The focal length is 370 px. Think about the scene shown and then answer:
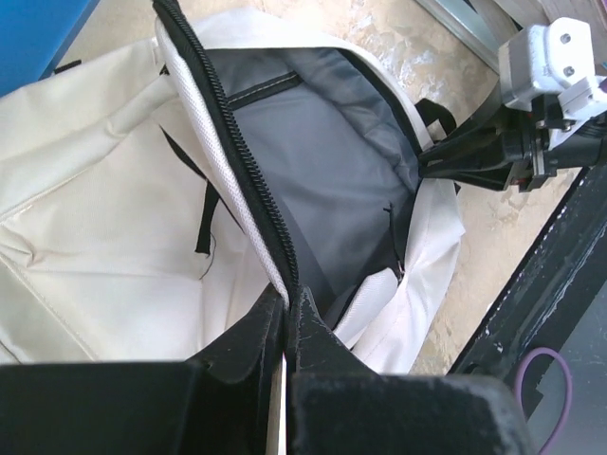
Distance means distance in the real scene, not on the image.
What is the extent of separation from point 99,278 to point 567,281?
1.672 ft

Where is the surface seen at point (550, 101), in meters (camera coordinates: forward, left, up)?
(0.224, -0.148, 0.079)

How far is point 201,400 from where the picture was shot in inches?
1.56

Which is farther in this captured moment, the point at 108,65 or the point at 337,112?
the point at 337,112

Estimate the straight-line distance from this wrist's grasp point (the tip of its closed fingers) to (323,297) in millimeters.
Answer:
195

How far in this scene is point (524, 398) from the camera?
446 millimetres

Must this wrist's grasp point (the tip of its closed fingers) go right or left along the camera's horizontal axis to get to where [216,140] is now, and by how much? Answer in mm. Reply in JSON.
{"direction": "left", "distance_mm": 21}

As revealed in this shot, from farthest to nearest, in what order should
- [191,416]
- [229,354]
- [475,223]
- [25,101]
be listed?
[475,223] → [25,101] → [229,354] → [191,416]

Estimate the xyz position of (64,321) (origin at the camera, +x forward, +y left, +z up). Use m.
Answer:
(0.296, 0.198, -0.074)

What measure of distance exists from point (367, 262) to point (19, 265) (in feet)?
0.96

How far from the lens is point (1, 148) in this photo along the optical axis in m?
0.28

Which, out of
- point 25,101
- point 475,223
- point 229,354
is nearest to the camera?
point 229,354

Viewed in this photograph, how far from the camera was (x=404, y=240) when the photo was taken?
354mm

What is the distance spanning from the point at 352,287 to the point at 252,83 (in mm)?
201

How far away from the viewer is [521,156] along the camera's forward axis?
25.6 centimetres

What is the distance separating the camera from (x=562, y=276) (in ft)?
1.46

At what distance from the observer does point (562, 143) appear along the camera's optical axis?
25.9 cm

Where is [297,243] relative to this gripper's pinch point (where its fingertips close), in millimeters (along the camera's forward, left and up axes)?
(189, 3, 13)

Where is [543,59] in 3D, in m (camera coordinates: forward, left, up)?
(0.216, -0.139, 0.101)

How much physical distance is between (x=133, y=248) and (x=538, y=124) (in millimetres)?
317

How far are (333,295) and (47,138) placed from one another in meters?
0.27

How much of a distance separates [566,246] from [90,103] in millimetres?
524

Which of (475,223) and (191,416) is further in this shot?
(475,223)

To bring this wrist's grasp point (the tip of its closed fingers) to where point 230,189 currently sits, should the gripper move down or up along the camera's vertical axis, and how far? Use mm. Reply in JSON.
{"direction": "up", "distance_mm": 38}

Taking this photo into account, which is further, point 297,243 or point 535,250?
point 535,250

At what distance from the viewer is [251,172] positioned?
11.9 cm

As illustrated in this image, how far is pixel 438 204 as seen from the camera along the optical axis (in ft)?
1.14
